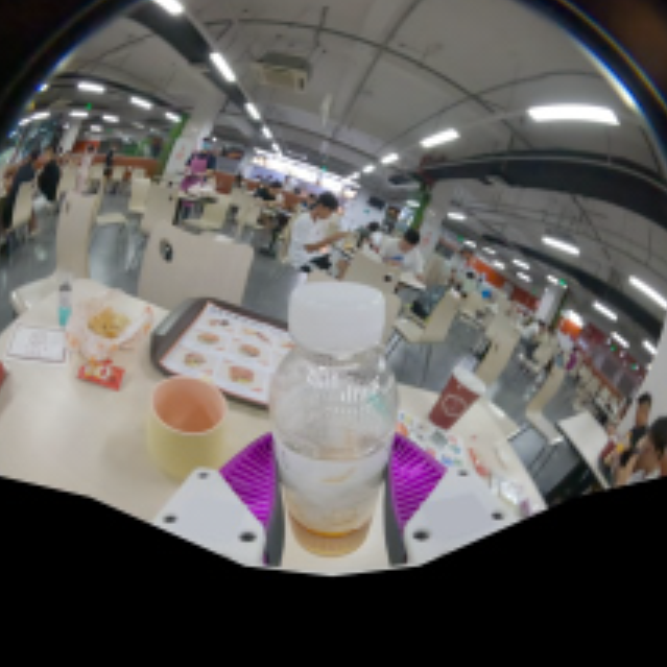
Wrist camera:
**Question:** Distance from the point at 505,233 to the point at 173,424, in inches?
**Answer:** 332.9 inches.

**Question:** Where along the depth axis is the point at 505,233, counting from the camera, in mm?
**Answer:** 6307 millimeters.

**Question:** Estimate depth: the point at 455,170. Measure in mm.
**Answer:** 4584 millimeters.

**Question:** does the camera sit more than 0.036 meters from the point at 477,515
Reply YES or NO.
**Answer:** YES.

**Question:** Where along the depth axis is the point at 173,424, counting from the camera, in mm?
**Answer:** 268 millimeters.

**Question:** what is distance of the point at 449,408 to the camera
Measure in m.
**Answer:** 0.528 meters.

